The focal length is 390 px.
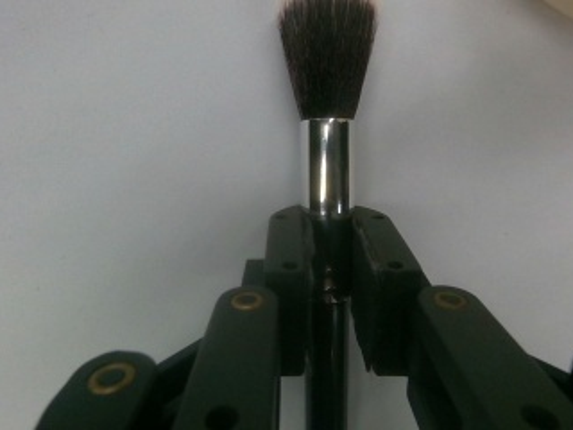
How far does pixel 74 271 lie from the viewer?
105 millimetres

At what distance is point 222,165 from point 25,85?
5.3cm

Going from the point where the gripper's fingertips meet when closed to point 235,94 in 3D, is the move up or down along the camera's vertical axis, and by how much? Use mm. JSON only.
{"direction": "up", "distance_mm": 39}

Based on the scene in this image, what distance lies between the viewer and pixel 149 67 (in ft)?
0.326

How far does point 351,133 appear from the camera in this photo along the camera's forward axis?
0.269 feet

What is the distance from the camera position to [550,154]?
0.109m

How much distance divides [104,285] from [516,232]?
11.7 centimetres

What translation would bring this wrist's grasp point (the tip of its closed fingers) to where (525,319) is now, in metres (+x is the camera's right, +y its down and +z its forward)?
(0.061, 0.024, 0.002)

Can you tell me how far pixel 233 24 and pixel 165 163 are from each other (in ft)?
0.131

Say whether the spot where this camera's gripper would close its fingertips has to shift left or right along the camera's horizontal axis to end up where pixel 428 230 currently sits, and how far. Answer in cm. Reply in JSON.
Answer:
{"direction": "right", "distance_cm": 3.0}

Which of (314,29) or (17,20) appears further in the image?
(17,20)

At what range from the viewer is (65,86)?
9.9 cm

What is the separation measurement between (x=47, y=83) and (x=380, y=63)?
8.6 centimetres

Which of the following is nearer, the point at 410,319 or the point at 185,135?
the point at 410,319

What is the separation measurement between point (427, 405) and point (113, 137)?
0.308 feet

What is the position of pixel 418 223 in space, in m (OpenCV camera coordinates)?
(0.037, 0.002, 0.109)

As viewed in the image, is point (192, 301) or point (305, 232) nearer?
point (305, 232)

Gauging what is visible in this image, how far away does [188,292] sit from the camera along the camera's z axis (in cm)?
10.8

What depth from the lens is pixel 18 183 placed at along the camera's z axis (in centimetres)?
10.1

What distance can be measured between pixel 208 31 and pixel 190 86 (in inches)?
0.58

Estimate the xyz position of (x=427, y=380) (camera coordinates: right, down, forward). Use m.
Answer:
(0.024, 0.028, 0.065)

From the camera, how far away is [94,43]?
9.8cm

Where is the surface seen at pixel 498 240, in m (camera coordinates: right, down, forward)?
(0.062, 0.008, 0.111)

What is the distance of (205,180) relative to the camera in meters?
0.104

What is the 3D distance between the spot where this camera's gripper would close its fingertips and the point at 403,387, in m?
0.050
